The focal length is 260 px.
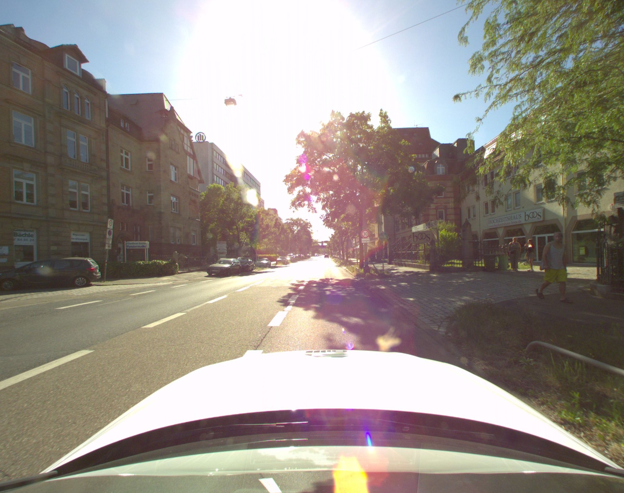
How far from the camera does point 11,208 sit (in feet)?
58.1

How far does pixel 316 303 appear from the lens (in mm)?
8046

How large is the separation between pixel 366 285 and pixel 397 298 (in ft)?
13.0

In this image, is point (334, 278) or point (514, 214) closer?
point (334, 278)

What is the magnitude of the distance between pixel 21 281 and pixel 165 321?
13605 millimetres

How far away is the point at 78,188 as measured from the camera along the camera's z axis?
21.3 meters

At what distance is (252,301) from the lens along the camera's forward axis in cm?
893

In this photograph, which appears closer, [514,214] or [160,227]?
[514,214]

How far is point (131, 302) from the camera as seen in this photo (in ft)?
33.8

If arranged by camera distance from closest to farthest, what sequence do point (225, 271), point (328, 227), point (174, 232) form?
point (225, 271), point (174, 232), point (328, 227)

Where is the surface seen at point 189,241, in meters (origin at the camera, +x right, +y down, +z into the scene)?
(-15.27, -0.60, 33.25)

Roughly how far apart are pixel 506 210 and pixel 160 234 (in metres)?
34.9

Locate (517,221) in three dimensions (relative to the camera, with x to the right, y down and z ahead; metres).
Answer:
(18.88, -2.28, 22.88)

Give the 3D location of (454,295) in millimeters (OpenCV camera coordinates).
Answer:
(4439, 1522, 7805)

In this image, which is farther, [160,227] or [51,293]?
[160,227]

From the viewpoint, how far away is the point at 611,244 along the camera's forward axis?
6125mm

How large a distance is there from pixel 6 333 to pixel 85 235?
64.3ft

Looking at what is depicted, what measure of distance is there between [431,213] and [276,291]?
2806cm

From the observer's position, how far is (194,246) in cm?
3410

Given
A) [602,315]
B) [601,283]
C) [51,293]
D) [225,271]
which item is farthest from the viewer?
[225,271]

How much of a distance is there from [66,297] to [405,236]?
39452 mm

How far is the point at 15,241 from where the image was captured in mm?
17906

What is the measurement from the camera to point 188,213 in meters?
33.1
